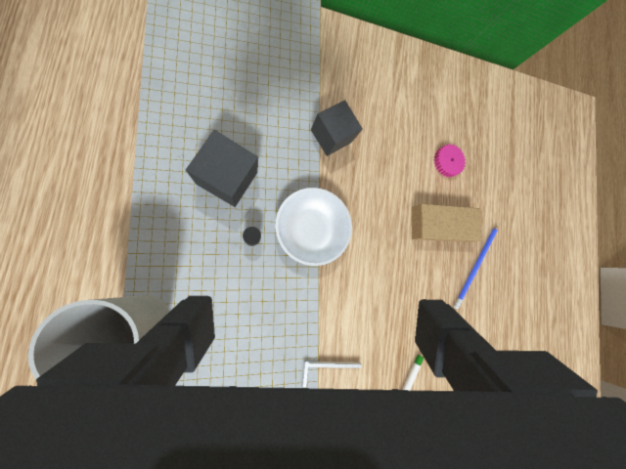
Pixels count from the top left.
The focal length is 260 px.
Input: what is distance of the box at pixel (446, 223) to the camera
Answer in inches. Reply in plain English.
Output: That's 14.1 in.
Input: camera to the cube at pixel (335, 127) longer than camera to the pencil at pixel (474, 269)? Yes or no?
Output: No.
Input: Depth reading at the cap at pixel (251, 235)? Answer in inches. Reply in plain English.
Output: About 11.6 in.
Input: What distance is the block at pixel (223, 168) from the camera at? Answer in inches. Reply in plain English.
Output: Somewhere near 10.7 in.
Input: Taking 4 in as the threshold, is the cup at pixel (92, 327) beyond it from the camera? Yes or no?
Output: Yes.
